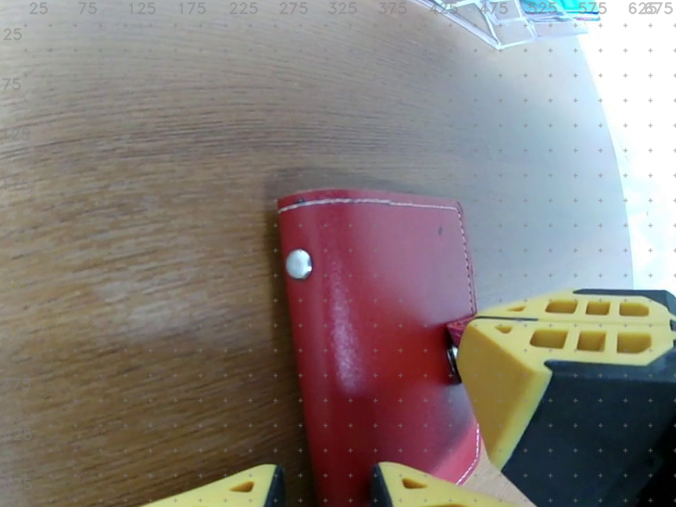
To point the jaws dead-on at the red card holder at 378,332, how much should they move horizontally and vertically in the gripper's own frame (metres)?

0.009 meters to the right and 0.030 meters up.

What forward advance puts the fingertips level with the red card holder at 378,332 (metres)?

Roughly 0.020 meters.

